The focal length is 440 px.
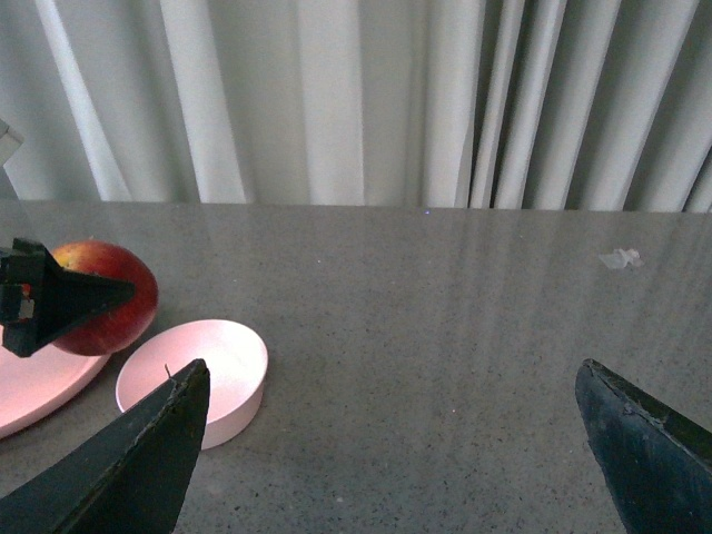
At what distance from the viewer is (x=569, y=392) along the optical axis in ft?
1.297

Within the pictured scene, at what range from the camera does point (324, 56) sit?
0.596 m

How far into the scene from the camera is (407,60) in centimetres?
61.3

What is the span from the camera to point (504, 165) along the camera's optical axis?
0.677 meters

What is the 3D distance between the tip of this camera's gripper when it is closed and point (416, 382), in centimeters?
32.0

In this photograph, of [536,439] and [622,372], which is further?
[622,372]

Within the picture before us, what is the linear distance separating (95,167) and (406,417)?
650 millimetres

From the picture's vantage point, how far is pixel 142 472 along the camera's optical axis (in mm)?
74

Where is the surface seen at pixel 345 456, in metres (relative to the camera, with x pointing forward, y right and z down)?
(0.343, -0.009, 0.143)

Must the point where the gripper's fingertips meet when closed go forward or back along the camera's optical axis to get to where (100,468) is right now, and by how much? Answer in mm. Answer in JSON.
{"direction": "back", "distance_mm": 34}

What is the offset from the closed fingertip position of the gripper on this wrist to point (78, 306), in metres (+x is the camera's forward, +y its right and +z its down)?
(0.190, -0.192, 0.000)

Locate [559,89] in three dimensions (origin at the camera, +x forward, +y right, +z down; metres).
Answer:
(0.606, 0.279, -0.252)

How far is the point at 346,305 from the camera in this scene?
0.504 m

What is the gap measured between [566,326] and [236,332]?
341mm

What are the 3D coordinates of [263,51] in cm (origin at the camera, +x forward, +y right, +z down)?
(61.7, -13.1, -30.9)

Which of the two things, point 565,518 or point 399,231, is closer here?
point 565,518

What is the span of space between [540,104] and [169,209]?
23.01 inches

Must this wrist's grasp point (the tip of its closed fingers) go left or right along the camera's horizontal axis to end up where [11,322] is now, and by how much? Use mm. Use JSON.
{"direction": "left", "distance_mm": 208}

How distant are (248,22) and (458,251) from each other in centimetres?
42.2

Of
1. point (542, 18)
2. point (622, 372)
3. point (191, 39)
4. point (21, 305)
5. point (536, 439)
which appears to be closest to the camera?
point (21, 305)

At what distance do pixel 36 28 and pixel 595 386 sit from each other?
811 mm

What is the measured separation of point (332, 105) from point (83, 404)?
479 mm

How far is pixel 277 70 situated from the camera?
0.630 meters

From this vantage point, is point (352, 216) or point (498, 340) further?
point (352, 216)

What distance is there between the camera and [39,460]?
1.122 ft

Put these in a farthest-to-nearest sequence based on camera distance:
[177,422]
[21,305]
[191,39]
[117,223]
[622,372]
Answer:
[117,223]
[191,39]
[622,372]
[21,305]
[177,422]

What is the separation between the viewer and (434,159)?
2.230ft
